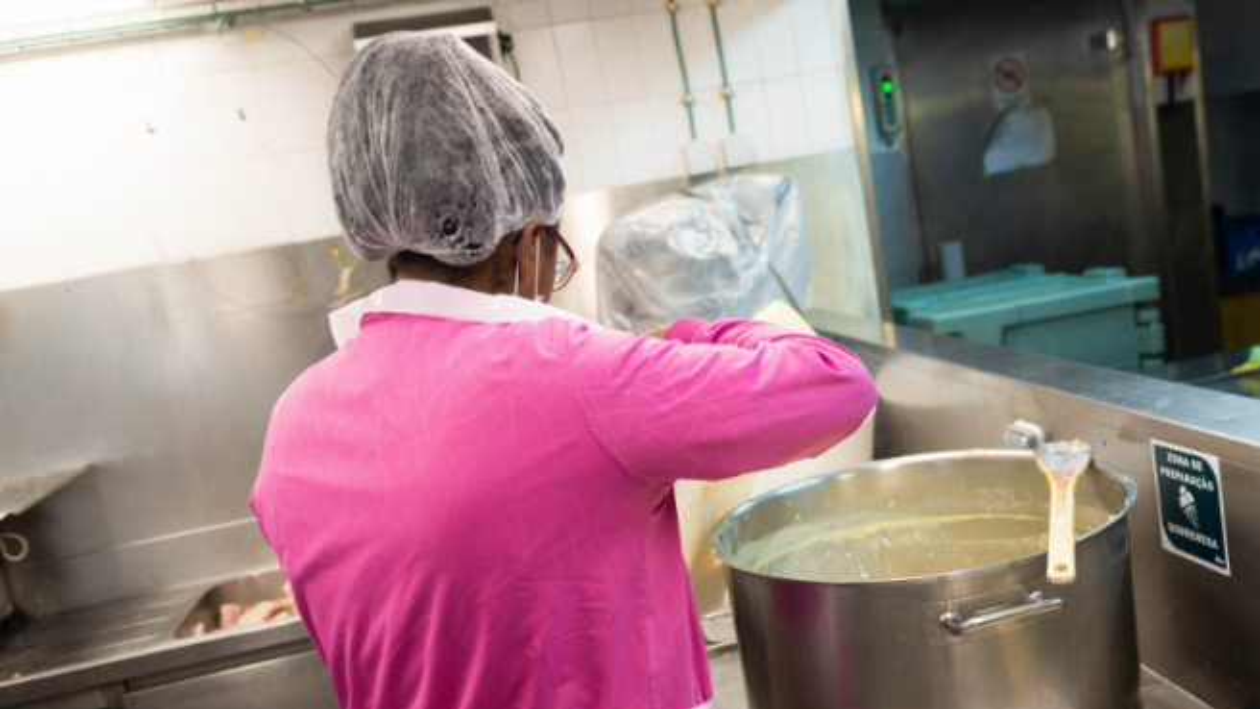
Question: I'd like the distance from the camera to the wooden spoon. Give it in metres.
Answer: 1.32

